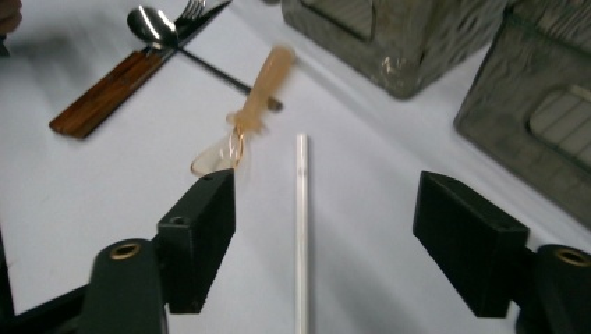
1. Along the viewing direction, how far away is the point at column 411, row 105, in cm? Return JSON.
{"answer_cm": 20.5}
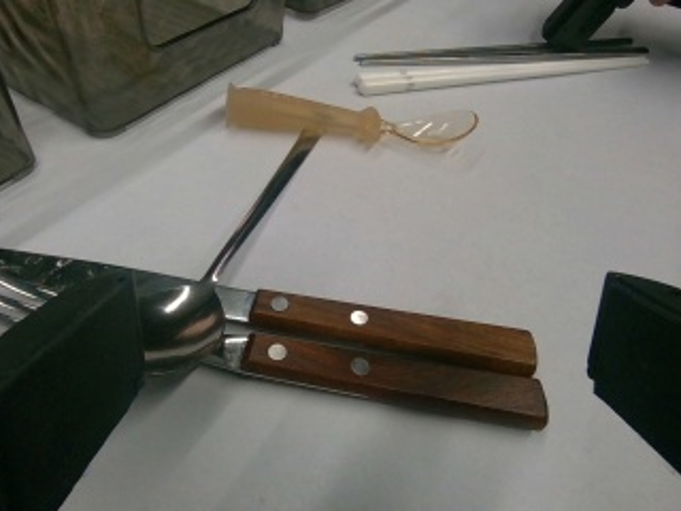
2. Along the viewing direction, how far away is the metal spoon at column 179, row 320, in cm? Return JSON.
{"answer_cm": 13.4}
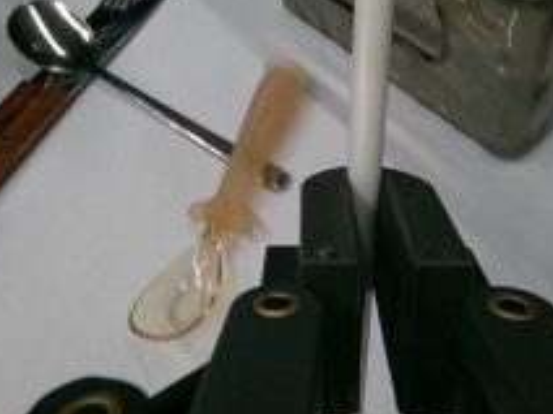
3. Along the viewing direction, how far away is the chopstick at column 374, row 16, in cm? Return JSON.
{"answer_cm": 8.4}
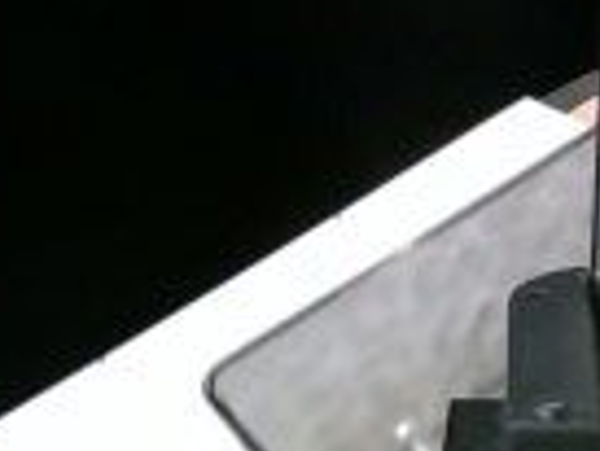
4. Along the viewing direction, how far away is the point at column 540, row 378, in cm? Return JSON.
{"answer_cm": 7.9}
